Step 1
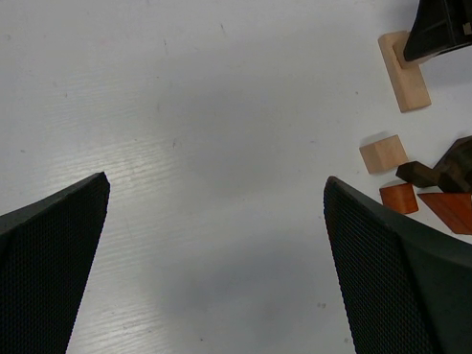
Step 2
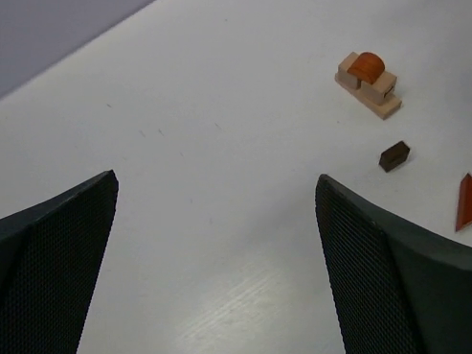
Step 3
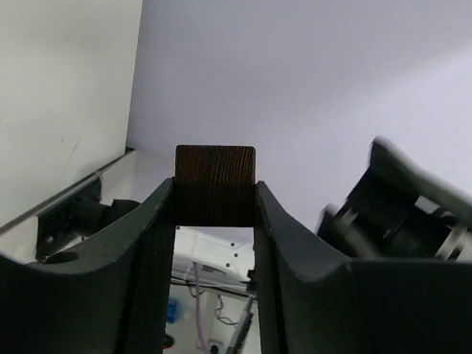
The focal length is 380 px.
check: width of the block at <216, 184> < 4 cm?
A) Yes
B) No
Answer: A)
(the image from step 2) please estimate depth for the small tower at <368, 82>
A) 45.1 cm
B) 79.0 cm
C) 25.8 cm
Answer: A)
